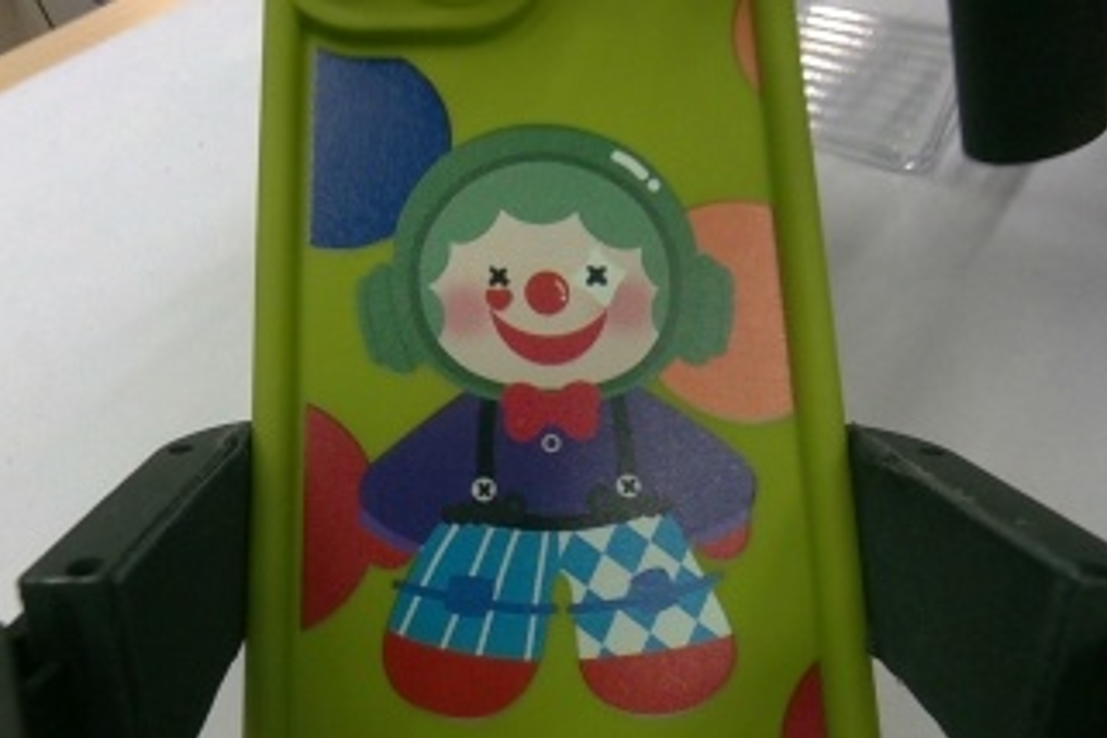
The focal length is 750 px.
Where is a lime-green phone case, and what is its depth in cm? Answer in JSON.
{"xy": [556, 601], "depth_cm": 8.8}
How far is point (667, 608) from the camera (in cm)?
8.8
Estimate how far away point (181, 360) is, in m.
0.225
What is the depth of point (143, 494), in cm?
7.6
